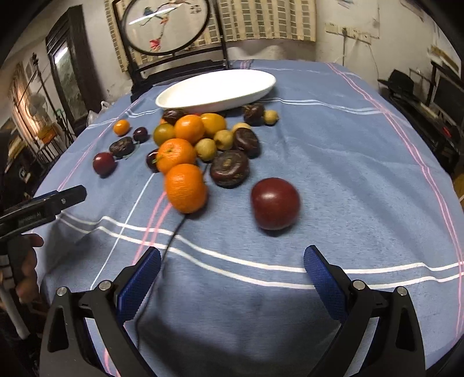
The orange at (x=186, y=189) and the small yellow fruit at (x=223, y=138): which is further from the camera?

The small yellow fruit is deeper.

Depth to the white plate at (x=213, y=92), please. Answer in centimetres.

The camera is 35.5 centimetres from the white plate at (x=213, y=92).

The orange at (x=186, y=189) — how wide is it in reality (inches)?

Probably around 1.3 inches.

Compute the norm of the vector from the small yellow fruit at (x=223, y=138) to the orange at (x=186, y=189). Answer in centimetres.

Roughly 9.4 centimetres.

